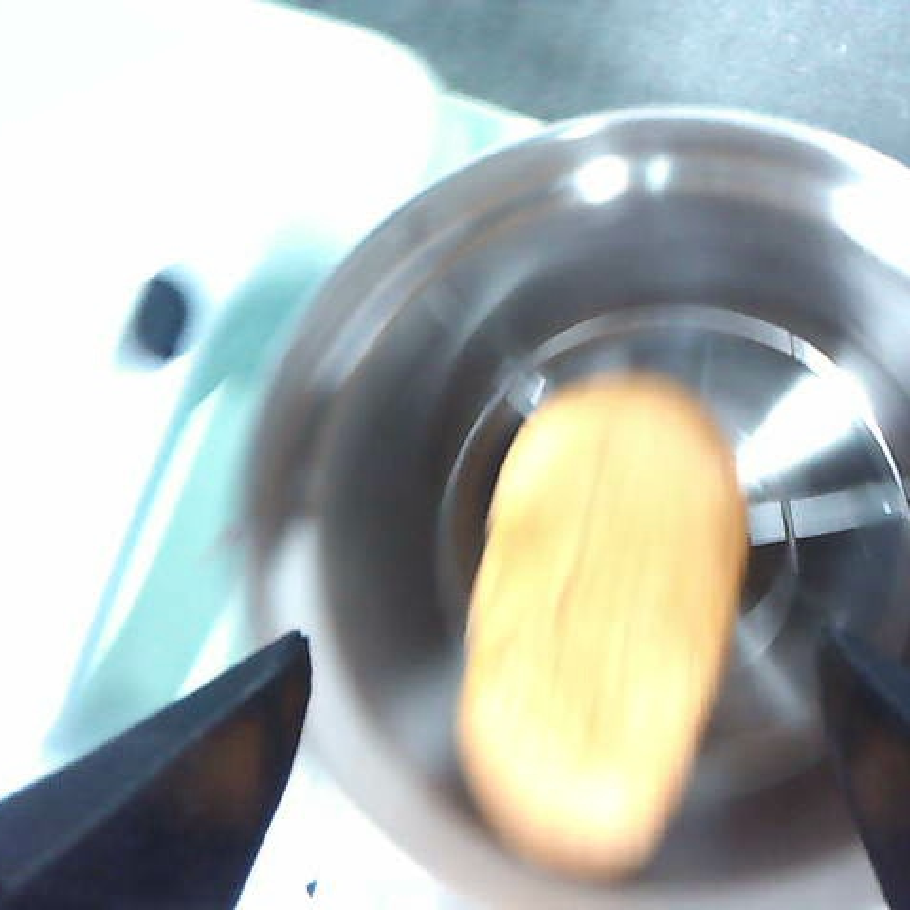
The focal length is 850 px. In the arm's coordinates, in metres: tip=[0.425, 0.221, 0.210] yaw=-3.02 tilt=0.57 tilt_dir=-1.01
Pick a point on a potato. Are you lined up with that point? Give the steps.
Potato: at (603, 611)
Going straight down, the gripper lands at: (615, 641)
Error right in the image ~ -0.002 m
Error up in the image ~ 0.005 m
Image right, in the arm's axes = (cos(yaw), sin(yaw)) = (cos(-3.02), sin(-3.02)) = (-0.993, -0.121)
Image up, in the arm's axes = (-sin(yaw), cos(yaw)) = (0.121, -0.993)
Move = error right * image right + error up * image up = -0.002 * (-0.993, -0.121) + 0.005 * (0.121, -0.993) = (0.003, -0.005) m
New position = tip + move = (0.425, 0.221) + (0.003, -0.005) = (0.428, 0.216) m
Distance to move = sqrt(0.003**2 + (-0.005)**2) = 0.006 m
Lined up (within 0.02 m)? 0.006 < 0.02, so yes
